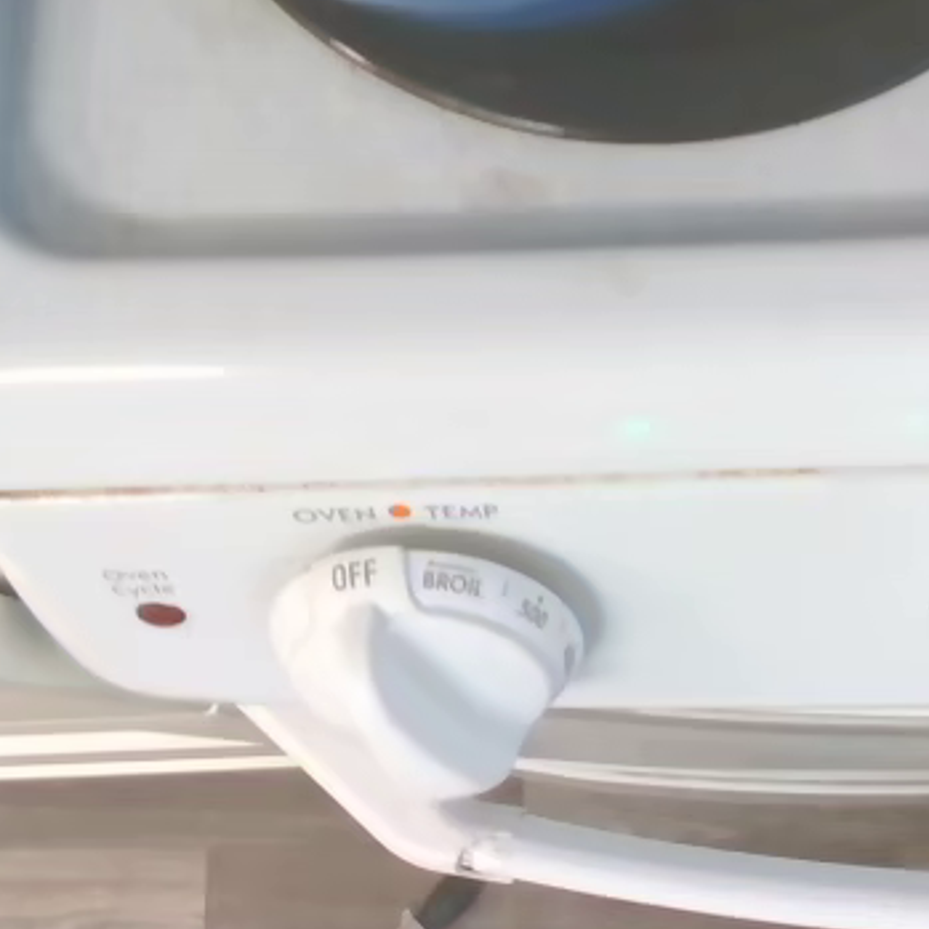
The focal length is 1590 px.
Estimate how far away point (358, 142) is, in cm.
28.0
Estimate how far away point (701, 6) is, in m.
0.278
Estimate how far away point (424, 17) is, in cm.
26.5
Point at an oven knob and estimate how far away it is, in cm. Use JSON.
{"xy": [429, 653], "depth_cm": 29.3}
